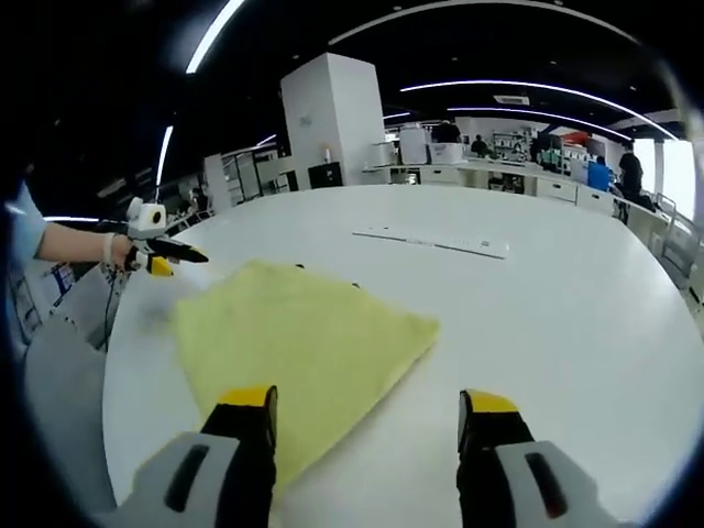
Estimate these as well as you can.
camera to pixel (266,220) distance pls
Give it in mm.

744 millimeters from the camera.

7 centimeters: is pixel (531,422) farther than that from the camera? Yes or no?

yes

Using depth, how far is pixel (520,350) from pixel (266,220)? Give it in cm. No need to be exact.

80 centimeters

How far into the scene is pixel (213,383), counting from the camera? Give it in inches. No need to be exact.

7 inches or so.

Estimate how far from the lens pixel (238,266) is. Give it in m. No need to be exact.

I'd estimate 0.41 meters.

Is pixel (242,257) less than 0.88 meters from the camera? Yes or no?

yes

